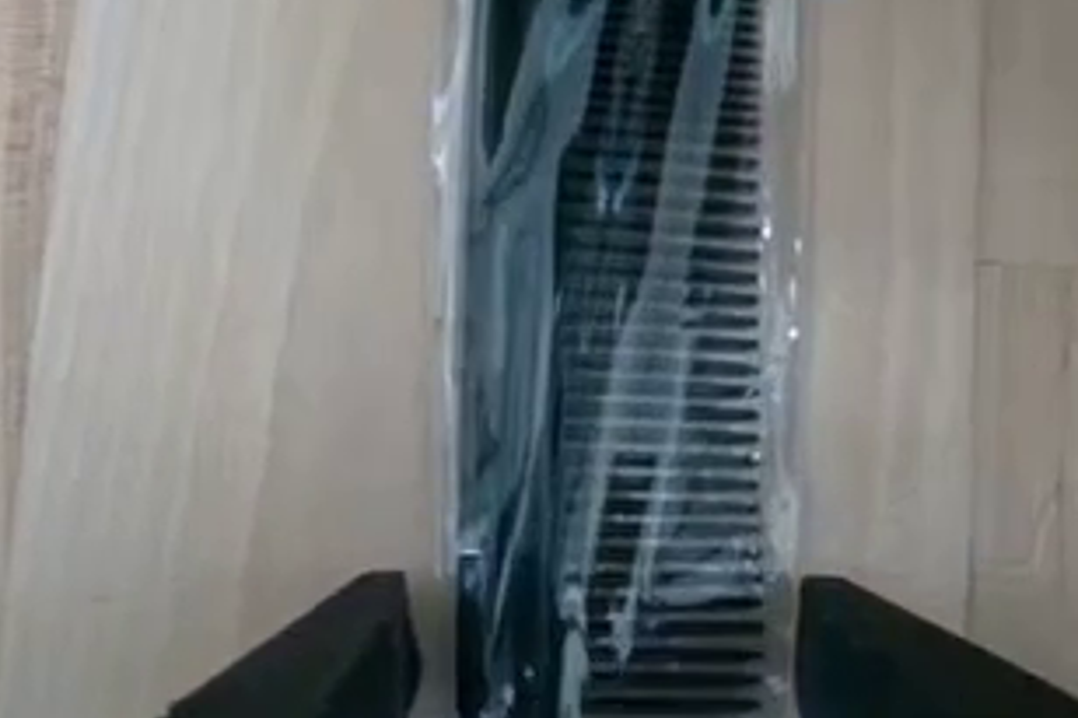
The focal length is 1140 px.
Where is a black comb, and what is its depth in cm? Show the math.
Position in the image: (617, 436)
Edges: (460, 292), (771, 292)
Size in pixels = 771 - 460 = 311 px
True size ≈ 2.8 cm
Depth = focal length · true size / size in pixels = 1140 · 2.8 / 311 = 10.3 cm
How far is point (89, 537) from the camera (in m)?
0.102
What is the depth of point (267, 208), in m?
0.105
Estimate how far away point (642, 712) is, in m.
0.096
